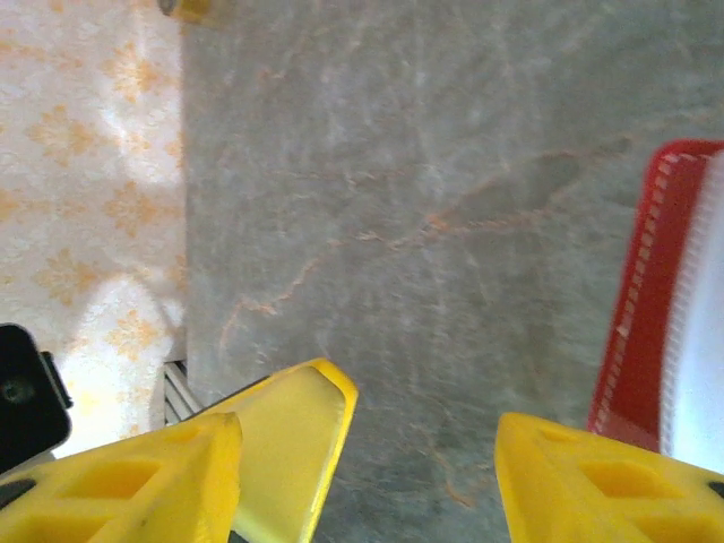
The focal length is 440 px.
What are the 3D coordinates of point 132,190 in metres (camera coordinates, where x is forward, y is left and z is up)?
(0.473, 0.252, 0.083)

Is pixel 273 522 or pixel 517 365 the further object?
pixel 517 365

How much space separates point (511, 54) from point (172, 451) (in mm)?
139

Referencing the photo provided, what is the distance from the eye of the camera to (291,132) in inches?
9.92

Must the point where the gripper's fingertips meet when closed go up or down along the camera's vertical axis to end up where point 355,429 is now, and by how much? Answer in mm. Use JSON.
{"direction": "down", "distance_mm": 43}

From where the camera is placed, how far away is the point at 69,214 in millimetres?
442

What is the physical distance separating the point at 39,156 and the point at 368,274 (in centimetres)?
40.0

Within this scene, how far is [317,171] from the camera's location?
0.759 feet

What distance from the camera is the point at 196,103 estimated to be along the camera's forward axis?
1.269 feet

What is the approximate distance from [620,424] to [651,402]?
0.011 m

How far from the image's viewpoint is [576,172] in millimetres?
122

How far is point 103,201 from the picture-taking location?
1.505ft

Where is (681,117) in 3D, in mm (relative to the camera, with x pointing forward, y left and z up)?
(102, -73, 35)

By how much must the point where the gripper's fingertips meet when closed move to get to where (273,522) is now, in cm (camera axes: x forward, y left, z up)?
(-0.2, 2.0, -1.8)

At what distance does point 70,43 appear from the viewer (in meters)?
0.421

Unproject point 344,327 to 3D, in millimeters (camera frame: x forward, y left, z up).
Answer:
(218, 11, -29)

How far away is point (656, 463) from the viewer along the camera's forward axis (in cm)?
6.9

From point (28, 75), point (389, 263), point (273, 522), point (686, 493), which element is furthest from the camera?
point (28, 75)

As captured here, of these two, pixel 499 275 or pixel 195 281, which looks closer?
pixel 499 275

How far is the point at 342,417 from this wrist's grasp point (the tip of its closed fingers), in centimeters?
1.8

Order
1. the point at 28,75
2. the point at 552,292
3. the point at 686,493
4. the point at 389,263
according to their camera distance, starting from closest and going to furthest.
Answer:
the point at 686,493 < the point at 552,292 < the point at 389,263 < the point at 28,75

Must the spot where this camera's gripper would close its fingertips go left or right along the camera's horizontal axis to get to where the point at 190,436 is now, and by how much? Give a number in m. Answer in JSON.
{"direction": "left", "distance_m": 0.032}

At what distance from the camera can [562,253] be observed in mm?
127

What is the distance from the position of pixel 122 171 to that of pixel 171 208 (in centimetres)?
6.2

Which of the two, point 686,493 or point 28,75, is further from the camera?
point 28,75

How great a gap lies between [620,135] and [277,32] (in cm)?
21.5
